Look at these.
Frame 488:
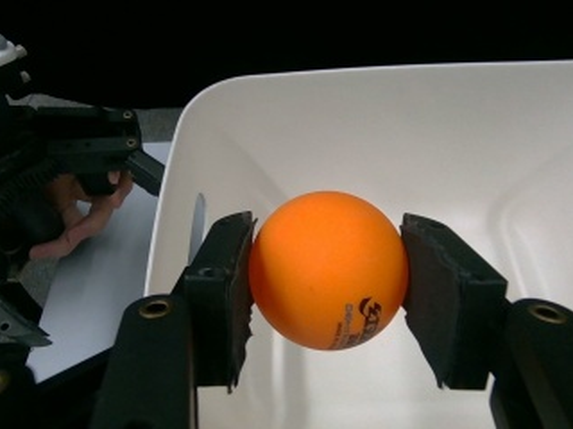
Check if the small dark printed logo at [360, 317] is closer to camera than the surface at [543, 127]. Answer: yep
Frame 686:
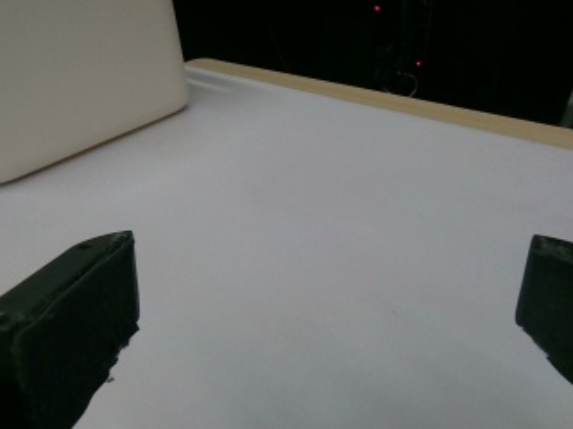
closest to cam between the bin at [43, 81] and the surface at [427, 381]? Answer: That would be the surface at [427, 381].
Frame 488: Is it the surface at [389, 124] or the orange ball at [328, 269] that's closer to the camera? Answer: The orange ball at [328, 269] is closer to the camera.
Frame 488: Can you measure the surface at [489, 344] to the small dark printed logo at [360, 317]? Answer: 24 millimeters
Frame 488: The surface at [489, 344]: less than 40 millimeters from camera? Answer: nope
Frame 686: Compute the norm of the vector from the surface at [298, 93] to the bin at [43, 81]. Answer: They're about 274 millimeters apart.
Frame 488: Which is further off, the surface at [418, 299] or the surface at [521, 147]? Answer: That's the surface at [521, 147].
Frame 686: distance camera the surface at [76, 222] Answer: 297 millimeters from the camera.
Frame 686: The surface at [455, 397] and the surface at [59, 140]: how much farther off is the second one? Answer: by 195 millimeters
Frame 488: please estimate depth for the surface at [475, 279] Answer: Its depth is about 66 millimeters.
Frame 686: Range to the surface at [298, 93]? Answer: About 488 millimeters.
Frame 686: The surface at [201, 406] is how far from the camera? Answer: It's 175 millimeters away.
